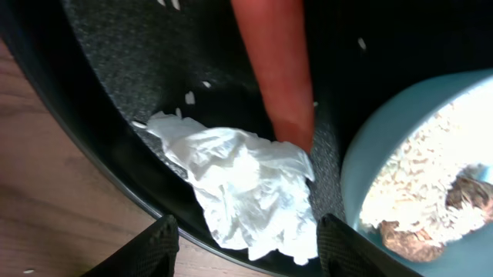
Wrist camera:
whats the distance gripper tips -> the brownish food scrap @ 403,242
~84 mm
